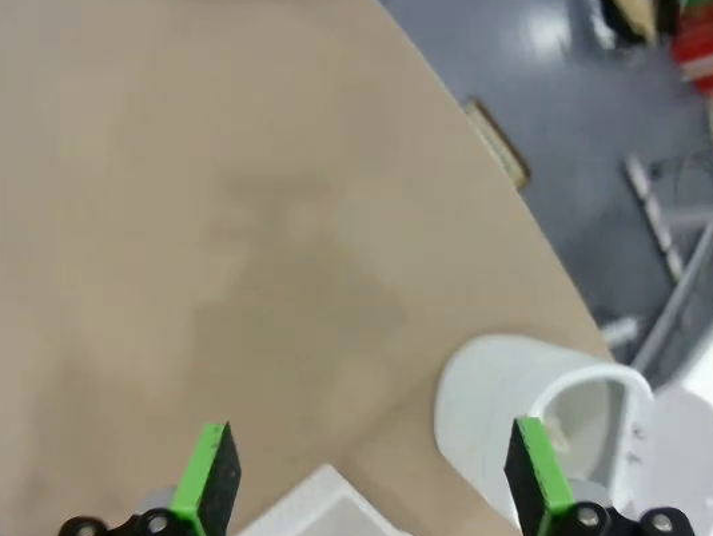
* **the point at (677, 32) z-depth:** 151.0 centimetres.
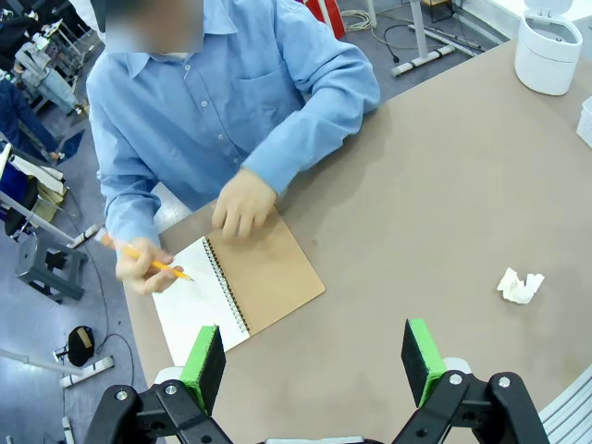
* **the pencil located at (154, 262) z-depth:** 51.2 centimetres.
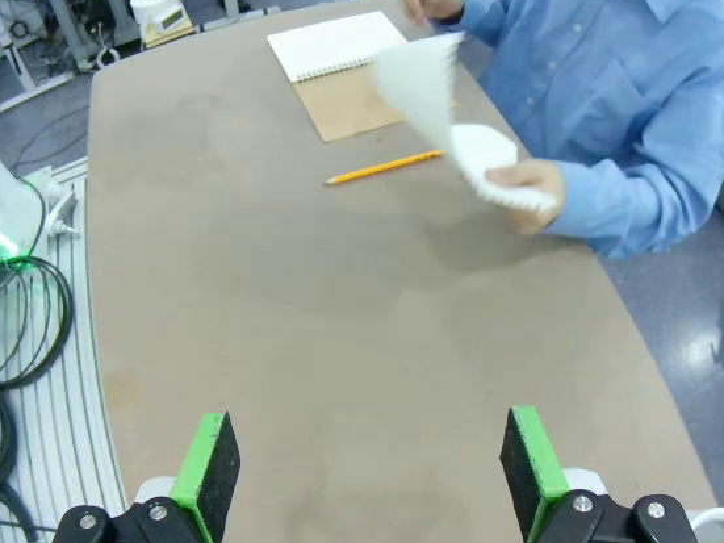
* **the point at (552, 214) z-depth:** 48.3 centimetres.
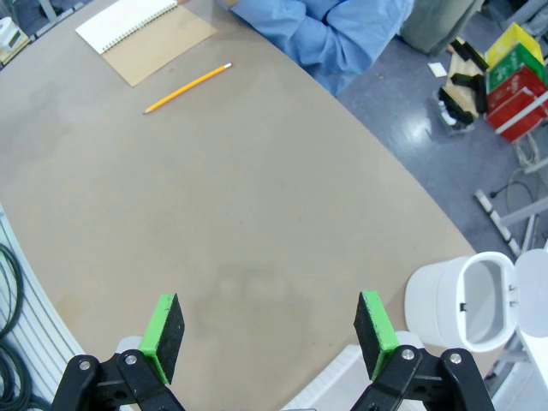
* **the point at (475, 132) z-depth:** 170.2 centimetres.
